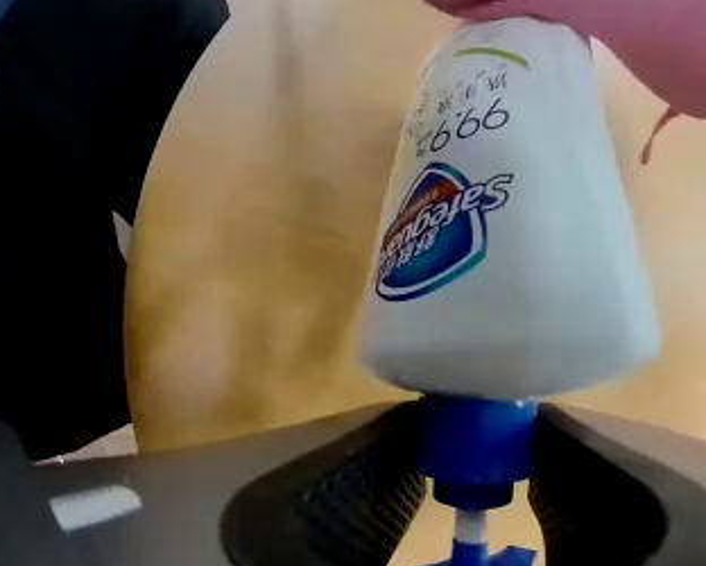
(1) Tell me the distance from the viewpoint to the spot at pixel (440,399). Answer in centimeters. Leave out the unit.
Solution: 8.7
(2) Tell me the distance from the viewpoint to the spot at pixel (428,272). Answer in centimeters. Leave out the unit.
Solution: 8.6
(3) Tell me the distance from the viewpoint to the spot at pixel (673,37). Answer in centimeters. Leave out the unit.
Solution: 5.7
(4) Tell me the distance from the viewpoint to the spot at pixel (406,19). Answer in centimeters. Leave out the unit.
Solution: 17.6
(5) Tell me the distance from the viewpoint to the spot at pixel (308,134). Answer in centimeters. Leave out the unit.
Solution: 15.8
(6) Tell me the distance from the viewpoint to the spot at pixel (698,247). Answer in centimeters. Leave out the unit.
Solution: 17.9
